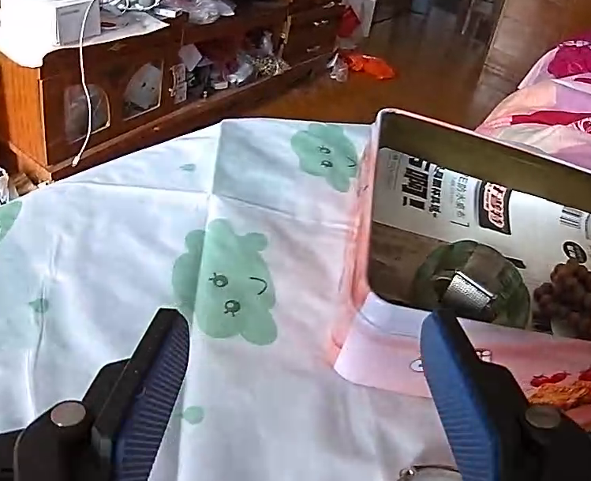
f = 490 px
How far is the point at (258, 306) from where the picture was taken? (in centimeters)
20.4 centimeters
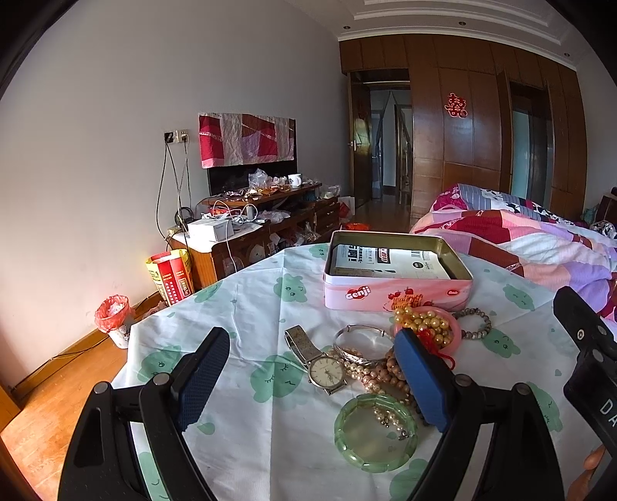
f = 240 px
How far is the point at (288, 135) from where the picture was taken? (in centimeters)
174.9 centimeters
